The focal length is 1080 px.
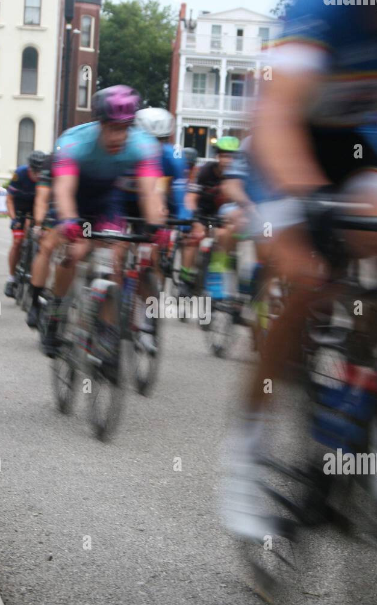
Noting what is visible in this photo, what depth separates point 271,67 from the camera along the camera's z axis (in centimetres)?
296

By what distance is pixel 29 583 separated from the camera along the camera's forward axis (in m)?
3.86

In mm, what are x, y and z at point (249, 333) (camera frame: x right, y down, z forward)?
(578, 293, 10283)

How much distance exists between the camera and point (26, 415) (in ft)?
22.6

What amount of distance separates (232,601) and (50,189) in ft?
27.0

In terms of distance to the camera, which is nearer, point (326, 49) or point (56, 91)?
point (326, 49)

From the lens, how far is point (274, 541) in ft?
10.9

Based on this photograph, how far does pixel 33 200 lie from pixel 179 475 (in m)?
8.49

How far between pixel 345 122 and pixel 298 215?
13.1 inches

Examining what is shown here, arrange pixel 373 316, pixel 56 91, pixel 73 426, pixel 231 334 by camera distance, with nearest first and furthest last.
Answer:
pixel 373 316
pixel 73 426
pixel 231 334
pixel 56 91

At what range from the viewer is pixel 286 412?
3.10m

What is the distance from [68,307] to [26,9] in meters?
60.5

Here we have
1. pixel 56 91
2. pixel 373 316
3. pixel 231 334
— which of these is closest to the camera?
pixel 373 316

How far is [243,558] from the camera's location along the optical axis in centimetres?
352

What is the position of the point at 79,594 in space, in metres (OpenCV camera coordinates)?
(-0.38, 1.03, 3.77)

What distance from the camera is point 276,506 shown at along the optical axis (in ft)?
10.3

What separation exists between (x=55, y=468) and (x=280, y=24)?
10.4ft

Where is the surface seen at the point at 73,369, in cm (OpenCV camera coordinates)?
(-72, 42, 671)

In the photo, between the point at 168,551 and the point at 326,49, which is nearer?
the point at 326,49

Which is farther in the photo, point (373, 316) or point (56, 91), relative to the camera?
point (56, 91)

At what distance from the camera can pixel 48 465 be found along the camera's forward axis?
559 cm

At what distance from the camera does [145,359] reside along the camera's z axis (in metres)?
8.22

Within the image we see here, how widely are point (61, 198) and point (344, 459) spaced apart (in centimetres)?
423
